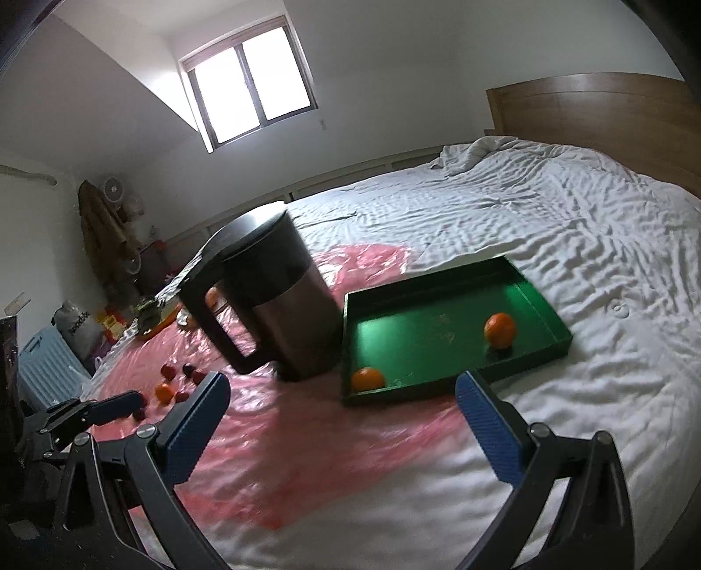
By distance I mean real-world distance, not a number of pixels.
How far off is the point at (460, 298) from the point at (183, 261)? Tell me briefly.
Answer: Around 251.1 centimetres.
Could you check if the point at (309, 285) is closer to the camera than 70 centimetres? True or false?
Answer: True.
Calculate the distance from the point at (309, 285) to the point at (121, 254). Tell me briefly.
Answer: Just about 198.1 centimetres.
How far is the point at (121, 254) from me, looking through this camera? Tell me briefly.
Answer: Somewhere near 147.8 centimetres.
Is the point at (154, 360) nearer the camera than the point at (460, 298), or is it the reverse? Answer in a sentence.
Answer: The point at (460, 298) is nearer.
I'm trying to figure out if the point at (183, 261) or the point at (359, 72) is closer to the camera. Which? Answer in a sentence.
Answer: The point at (359, 72) is the nearer one.
